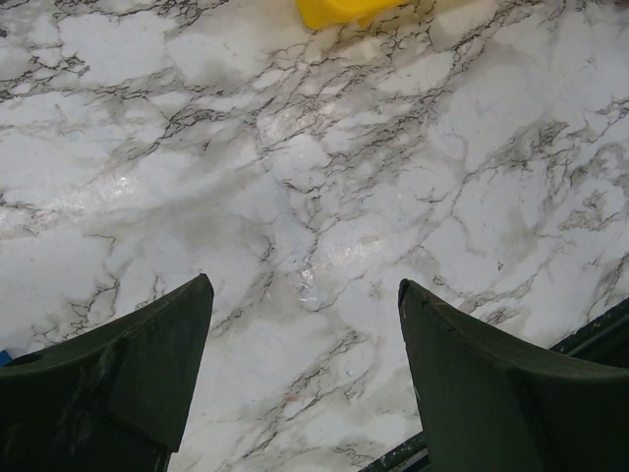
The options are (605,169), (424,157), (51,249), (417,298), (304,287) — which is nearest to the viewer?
(417,298)

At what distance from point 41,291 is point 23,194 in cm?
5.9

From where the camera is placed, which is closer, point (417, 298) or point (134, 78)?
point (417, 298)

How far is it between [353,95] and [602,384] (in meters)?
0.276

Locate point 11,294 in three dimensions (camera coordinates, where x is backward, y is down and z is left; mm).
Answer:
(-226, 32, 181)

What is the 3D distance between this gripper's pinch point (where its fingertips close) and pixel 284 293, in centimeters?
13.8

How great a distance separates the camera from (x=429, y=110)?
31.3 cm

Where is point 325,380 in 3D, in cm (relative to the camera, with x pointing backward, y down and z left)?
(-30.3, 11.0, -0.7)

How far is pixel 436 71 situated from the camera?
0.312 m

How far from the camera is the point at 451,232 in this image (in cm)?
33.2

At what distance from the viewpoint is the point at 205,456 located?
276mm

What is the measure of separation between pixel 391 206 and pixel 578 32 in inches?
10.18

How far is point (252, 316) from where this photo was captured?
278 mm

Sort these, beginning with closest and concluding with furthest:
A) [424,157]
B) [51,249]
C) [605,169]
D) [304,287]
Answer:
[51,249] < [304,287] < [424,157] < [605,169]

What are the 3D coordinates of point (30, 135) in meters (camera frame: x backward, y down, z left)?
(-0.222, -0.061, 0.167)

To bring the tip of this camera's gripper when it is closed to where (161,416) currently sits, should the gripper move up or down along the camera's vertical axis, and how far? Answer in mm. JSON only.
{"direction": "down", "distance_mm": 29}

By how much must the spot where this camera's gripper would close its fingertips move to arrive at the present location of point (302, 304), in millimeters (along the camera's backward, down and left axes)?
(-141, 29, 5)

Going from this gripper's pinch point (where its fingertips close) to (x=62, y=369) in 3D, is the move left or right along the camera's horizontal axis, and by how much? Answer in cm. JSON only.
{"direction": "left", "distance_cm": 3.8}

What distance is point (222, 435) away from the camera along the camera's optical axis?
279 millimetres

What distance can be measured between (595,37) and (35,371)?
49.1cm

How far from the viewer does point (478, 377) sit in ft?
0.247

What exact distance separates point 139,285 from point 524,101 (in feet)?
1.164

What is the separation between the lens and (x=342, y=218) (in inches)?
11.62

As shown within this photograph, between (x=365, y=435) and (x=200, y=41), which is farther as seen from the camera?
(x=365, y=435)

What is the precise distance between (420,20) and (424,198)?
140mm

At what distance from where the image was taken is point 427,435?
114mm

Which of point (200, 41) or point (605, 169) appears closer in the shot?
point (200, 41)
